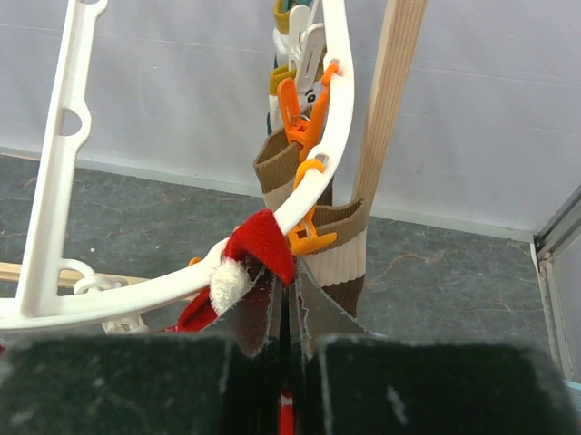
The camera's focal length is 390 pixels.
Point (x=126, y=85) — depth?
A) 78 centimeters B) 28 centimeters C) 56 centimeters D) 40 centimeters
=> C) 56 centimeters
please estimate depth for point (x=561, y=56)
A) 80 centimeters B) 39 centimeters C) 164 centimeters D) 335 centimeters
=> B) 39 centimeters
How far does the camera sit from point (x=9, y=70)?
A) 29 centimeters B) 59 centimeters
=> B) 59 centimeters
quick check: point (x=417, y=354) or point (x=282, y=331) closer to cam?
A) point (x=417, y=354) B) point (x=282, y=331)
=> A) point (x=417, y=354)
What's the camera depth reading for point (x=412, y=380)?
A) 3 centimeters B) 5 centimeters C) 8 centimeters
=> A) 3 centimeters
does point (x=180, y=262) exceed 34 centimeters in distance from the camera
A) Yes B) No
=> A) Yes
